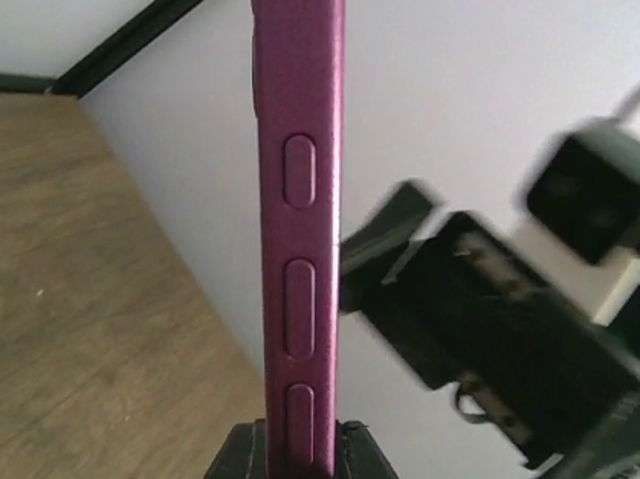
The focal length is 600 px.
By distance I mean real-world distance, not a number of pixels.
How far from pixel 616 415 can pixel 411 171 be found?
0.575m

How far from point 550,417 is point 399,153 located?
0.543 m

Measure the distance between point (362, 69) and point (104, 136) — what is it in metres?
0.360

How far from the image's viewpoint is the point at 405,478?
0.837 m

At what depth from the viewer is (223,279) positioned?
2.682ft

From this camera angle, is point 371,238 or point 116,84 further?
point 116,84

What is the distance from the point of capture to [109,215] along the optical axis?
0.664m

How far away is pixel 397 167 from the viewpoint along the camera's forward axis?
0.758 m

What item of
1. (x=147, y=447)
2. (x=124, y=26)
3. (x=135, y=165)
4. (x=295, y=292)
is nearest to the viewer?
(x=295, y=292)

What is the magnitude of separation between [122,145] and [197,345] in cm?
30.7

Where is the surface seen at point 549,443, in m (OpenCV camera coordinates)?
(0.092, 0.082, 0.242)

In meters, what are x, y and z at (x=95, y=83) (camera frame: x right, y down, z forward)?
(-0.300, -0.210, 0.787)

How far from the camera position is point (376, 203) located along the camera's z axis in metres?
0.769

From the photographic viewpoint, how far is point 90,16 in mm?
673

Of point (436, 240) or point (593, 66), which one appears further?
point (593, 66)

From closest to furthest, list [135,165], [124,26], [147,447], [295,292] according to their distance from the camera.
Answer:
1. [295,292]
2. [147,447]
3. [124,26]
4. [135,165]

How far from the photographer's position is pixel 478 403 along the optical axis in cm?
25.7

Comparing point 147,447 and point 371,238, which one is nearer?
point 371,238

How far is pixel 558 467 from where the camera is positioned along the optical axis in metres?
0.182

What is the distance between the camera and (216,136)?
30.86 inches

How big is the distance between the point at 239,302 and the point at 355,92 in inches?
12.60

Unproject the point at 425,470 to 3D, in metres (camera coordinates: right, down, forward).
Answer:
(0.145, 0.320, 0.831)

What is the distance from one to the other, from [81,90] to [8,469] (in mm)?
544
